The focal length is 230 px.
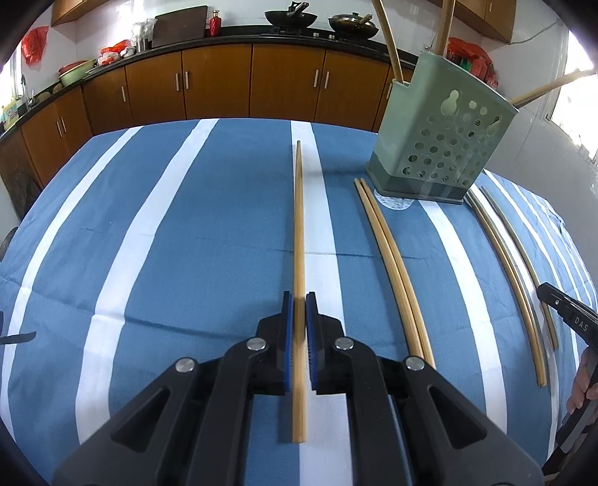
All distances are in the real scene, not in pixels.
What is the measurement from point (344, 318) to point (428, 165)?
163 mm

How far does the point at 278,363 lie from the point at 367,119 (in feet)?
4.807

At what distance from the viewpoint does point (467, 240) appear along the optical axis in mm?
187

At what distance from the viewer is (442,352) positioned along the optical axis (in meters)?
0.116

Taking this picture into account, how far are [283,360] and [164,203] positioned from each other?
0.531ft

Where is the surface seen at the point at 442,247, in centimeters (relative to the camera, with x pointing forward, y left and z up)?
(17.5, -12.8, -0.3)

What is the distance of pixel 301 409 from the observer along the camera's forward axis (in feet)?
0.300

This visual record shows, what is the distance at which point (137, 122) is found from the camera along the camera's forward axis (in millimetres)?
1013

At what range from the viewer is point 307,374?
0.105 meters

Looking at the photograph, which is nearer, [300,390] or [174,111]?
[300,390]

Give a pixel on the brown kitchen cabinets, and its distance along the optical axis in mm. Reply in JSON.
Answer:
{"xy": [284, 82], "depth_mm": 1014}

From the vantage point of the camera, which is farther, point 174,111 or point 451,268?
point 174,111

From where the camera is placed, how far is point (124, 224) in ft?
0.486

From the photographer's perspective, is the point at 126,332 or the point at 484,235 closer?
the point at 126,332

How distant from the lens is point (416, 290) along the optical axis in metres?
0.145

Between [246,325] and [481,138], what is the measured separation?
25.8 cm

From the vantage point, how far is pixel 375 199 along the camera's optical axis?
0.635 ft

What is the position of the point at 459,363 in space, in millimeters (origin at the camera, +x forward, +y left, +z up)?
(110, -109, -80)
